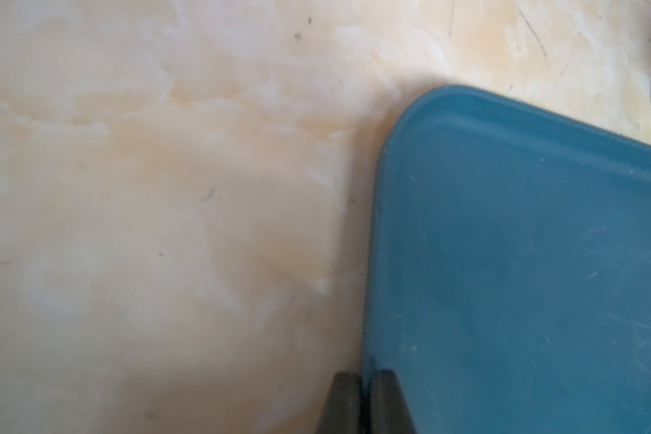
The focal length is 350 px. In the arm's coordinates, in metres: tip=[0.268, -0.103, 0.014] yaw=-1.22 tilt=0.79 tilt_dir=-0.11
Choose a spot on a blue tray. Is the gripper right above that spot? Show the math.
Blue tray: pixel (610, 296)
Going straight down, the gripper lands at: (361, 392)
Error right in the picture: about 0.107 m
Error up in the picture: about 0.023 m
Picture right, in the arm's axes = (cos(yaw), sin(yaw)) = (cos(-1.22), sin(-1.22)) = (0.344, -0.939)
Picture up, in the arm's axes = (-sin(yaw), cos(yaw)) = (0.939, 0.344)
Move = error right * picture right + error up * picture up = 0.107 * (0.344, -0.939) + 0.023 * (0.939, 0.344) = (0.058, -0.093) m
New position = tip + move = (0.268, -0.103) + (0.058, -0.093) = (0.326, -0.196) m
Length of the move = sqrt(0.058^2 + (-0.093)^2) = 0.110 m
Lined up (within 0.02 m)? 0.110 >= 0.02, so no
